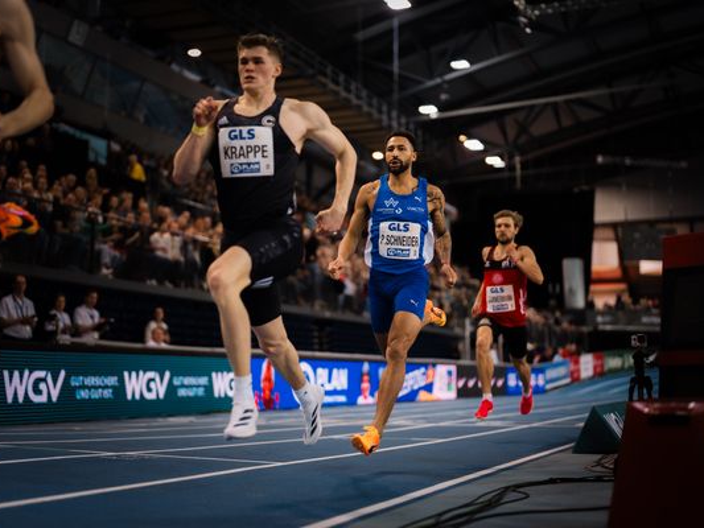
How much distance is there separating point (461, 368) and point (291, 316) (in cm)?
665

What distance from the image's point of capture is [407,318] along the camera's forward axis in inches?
272

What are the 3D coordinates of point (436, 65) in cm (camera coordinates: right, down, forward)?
(320, -752, 3249)

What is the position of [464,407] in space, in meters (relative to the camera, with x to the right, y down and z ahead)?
(2.52, 3.21, 19.27)

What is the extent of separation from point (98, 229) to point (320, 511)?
1160cm

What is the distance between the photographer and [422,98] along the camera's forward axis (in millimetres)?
35114

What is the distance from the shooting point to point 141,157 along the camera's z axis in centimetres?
2132

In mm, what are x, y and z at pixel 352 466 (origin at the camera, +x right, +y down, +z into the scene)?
(0, 1629, 6906)

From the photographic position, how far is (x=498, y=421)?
43.5 ft

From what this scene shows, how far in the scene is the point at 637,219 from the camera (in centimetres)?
4978

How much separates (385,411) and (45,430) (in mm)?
5733

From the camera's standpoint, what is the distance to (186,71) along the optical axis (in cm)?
2580

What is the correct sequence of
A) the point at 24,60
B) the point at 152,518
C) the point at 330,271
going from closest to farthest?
the point at 24,60
the point at 152,518
the point at 330,271

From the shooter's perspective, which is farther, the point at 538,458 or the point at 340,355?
the point at 340,355

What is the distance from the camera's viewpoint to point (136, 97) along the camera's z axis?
24.0m

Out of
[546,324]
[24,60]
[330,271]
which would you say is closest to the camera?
[24,60]

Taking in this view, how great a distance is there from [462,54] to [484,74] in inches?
143

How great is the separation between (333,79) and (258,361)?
14661 mm

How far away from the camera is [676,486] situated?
3.65 meters

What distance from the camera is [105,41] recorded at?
73.4 feet

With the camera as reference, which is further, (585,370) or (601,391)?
(585,370)

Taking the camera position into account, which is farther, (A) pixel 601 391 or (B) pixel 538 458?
(A) pixel 601 391

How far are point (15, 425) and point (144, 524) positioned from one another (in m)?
8.36
